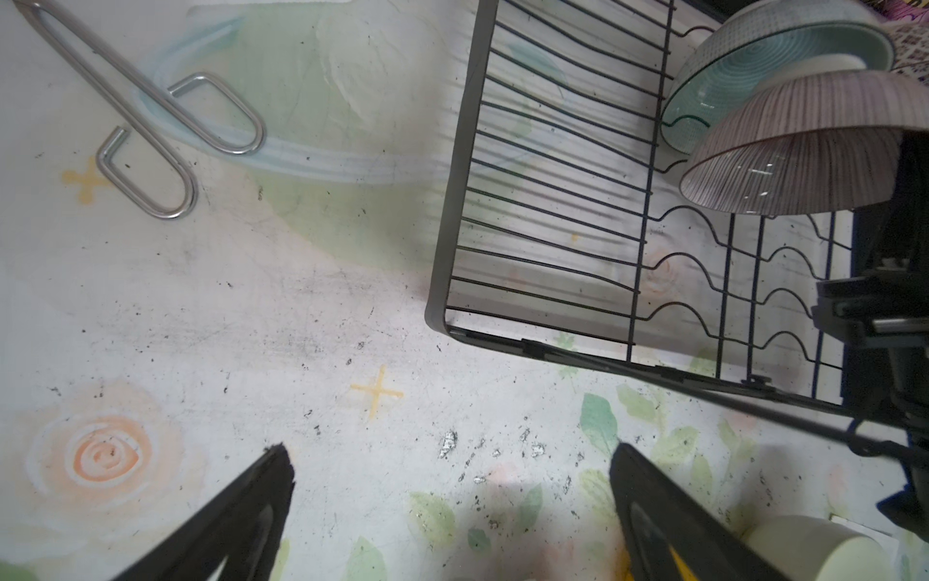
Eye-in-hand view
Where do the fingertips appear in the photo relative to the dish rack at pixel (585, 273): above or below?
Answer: below
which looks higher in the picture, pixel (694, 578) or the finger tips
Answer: the finger tips
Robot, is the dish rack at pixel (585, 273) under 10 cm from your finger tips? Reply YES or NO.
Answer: NO
